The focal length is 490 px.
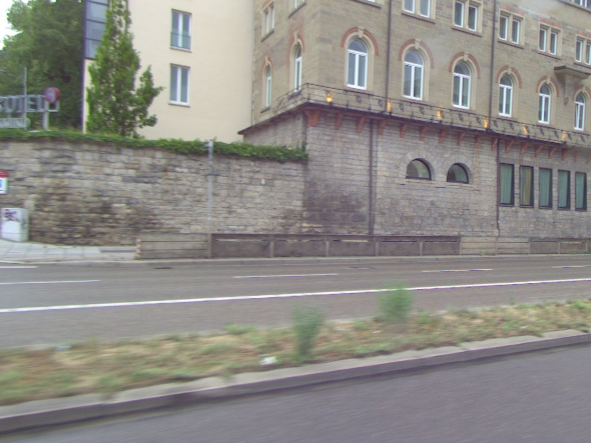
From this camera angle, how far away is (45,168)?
18.6 m

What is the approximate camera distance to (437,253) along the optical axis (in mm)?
19405

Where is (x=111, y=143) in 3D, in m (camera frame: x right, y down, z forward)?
(-6.62, -2.74, 19.07)

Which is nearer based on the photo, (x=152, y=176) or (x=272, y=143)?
(x=152, y=176)

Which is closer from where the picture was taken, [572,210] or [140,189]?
[140,189]

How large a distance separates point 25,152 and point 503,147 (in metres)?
22.5

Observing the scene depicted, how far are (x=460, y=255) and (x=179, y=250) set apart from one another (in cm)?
1119

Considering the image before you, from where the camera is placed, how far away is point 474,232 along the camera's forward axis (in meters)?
25.5

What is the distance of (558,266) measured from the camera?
630 inches

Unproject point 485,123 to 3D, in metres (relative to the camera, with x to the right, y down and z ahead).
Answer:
(10.43, -5.20, 26.13)

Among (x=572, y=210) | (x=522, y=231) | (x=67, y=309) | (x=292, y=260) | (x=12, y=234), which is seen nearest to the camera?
(x=67, y=309)

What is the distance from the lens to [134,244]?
15.6m

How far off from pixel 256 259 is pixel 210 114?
16342 mm

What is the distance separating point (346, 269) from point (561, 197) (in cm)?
2130

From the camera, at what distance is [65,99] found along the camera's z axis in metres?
41.0

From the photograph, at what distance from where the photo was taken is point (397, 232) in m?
19.3

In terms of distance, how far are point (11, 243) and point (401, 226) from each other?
1557cm

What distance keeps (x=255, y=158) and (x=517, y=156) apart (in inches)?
611

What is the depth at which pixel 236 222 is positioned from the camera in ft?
68.5

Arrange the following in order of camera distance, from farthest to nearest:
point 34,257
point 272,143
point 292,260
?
1. point 272,143
2. point 292,260
3. point 34,257

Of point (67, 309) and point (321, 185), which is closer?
point (67, 309)

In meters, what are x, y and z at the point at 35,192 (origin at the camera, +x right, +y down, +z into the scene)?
(-9.06, -0.97, 18.79)

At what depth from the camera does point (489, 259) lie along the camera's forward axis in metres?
18.7
